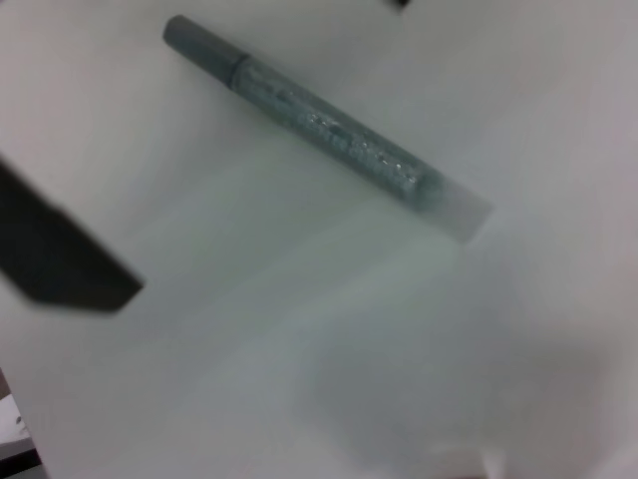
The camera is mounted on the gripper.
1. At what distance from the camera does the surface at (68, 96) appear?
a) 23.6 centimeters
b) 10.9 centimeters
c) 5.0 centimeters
a
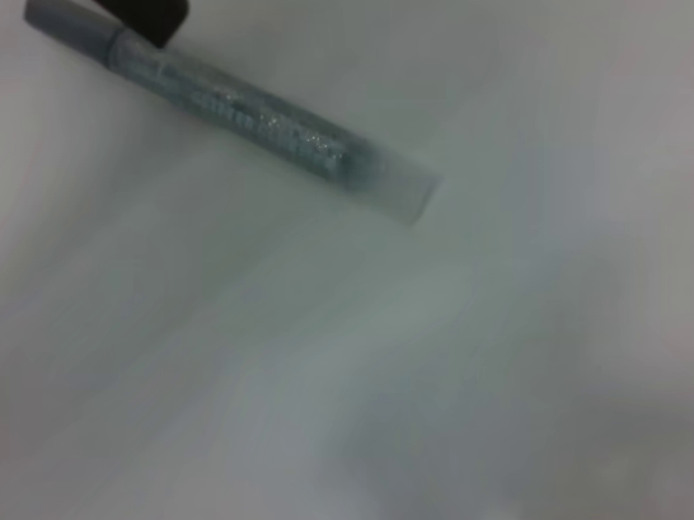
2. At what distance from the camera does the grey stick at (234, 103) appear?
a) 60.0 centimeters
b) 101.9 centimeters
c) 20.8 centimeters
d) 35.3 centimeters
c
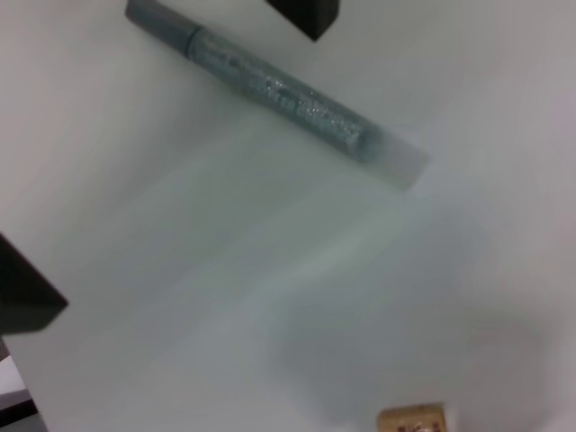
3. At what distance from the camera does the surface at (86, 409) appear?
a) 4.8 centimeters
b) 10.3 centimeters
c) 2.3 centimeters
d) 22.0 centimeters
d
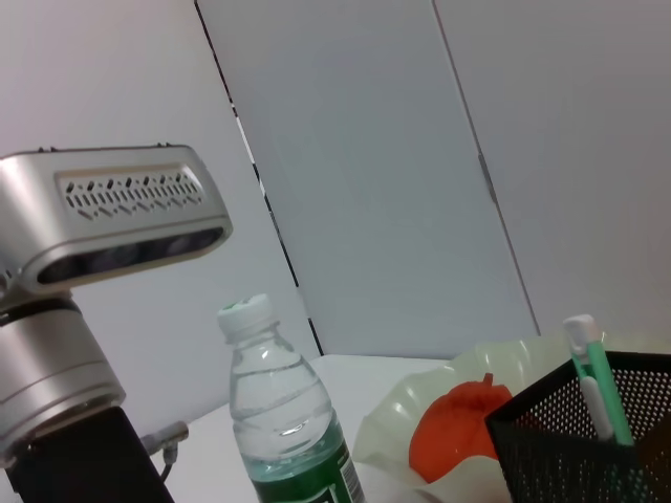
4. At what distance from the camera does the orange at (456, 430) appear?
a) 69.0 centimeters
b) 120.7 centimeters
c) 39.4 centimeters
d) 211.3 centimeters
c
